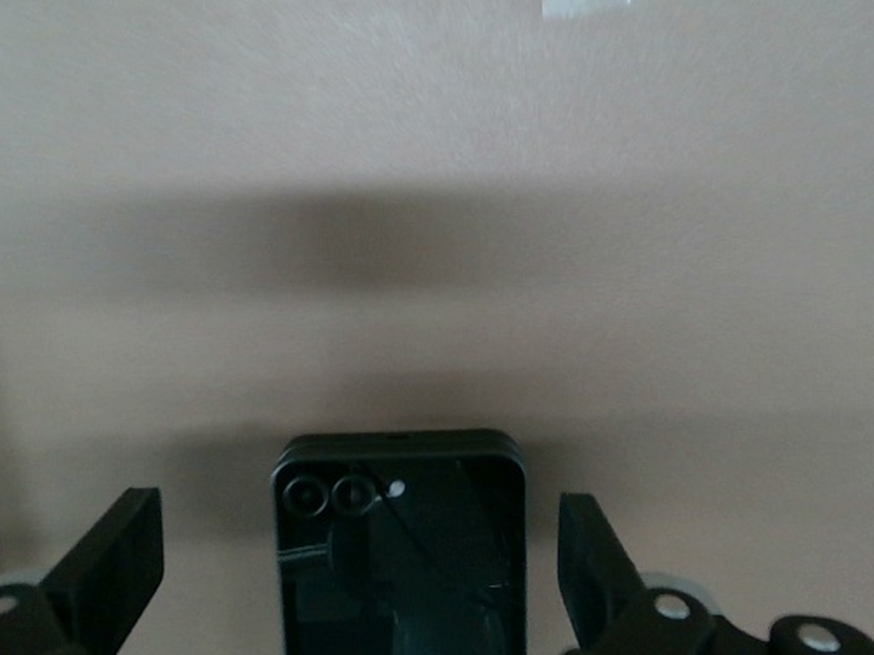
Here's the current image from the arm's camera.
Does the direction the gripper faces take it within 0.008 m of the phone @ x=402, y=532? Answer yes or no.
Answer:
no
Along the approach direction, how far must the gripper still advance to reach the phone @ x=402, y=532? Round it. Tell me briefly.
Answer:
Estimated 0.02 m.
